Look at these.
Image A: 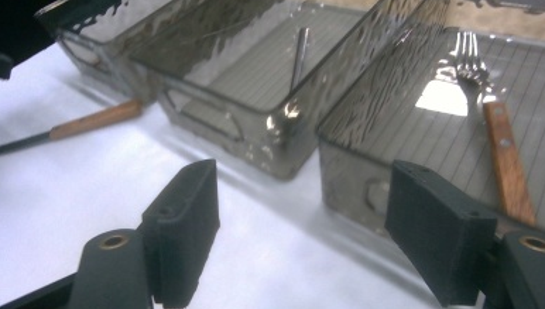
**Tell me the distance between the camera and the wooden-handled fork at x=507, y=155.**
Approx. 20.0cm

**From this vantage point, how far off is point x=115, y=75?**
Approx. 31.7cm

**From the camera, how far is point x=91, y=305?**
Approx. 4.8cm

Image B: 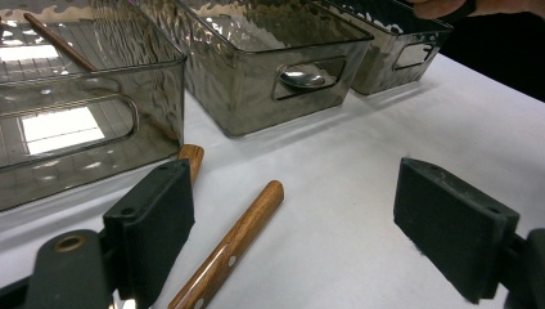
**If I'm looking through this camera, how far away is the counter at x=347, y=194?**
Approx. 21.7cm

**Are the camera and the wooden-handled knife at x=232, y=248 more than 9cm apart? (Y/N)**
Y

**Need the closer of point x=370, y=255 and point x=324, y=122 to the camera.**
Point x=370, y=255

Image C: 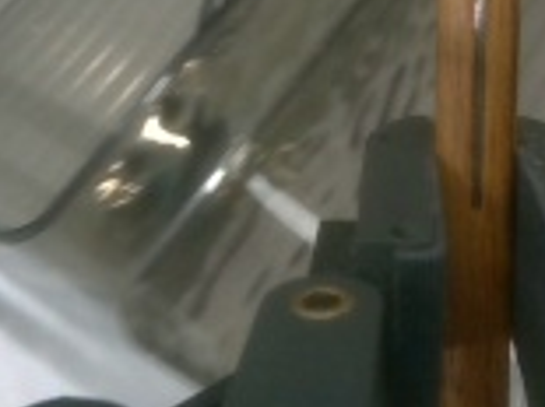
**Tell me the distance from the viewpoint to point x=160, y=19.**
Approx. 29.6cm

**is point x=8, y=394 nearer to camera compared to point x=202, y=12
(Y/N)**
Y

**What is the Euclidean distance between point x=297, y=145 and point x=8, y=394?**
Approx. 11.2cm

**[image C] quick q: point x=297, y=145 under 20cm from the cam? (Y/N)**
N

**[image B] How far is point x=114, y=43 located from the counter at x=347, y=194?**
Approx. 26.8cm

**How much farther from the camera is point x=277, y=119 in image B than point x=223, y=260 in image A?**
4.0cm

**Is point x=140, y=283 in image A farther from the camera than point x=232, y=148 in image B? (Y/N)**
N

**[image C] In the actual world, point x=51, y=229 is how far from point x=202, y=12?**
Approx. 14.1cm

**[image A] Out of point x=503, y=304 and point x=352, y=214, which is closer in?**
Point x=503, y=304

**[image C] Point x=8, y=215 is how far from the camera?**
Approx. 27.3cm

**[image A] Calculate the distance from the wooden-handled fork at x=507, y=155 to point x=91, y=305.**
Approx. 24.0cm

